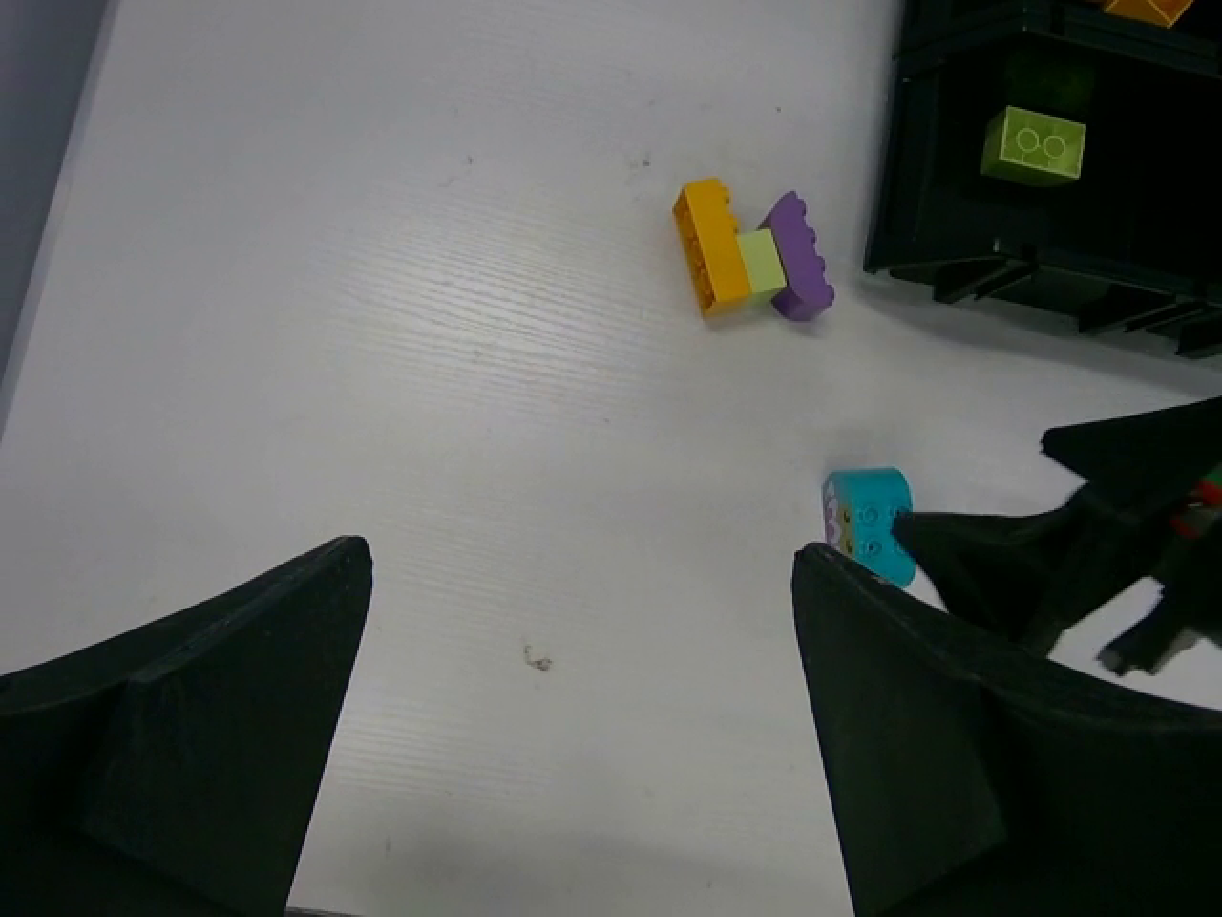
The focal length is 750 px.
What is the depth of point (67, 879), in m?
0.070
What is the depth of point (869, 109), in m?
0.424
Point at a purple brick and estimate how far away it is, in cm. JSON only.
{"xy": [808, 295], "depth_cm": 38.0}
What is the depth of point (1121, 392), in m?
0.427
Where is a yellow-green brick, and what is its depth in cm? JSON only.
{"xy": [757, 247], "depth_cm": 37.9}
